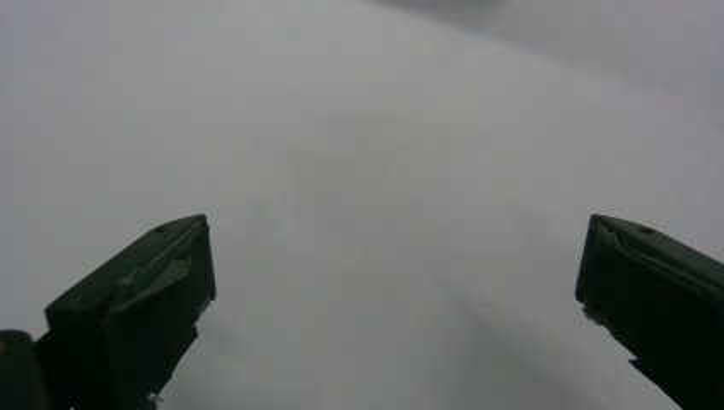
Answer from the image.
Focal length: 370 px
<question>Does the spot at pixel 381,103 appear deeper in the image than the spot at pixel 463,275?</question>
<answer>yes</answer>
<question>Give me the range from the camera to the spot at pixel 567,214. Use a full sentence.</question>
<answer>The photo places the spot at pixel 567,214 at a depth of 14.8 centimeters.</answer>
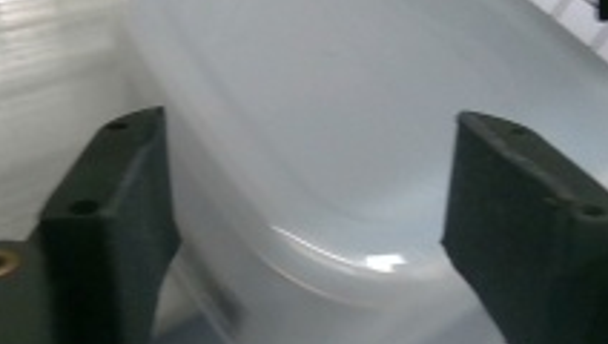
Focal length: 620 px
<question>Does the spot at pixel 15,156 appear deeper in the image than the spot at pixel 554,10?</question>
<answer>no</answer>
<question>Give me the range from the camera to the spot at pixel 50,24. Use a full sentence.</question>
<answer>The photo places the spot at pixel 50,24 at a depth of 23.8 centimeters.</answer>
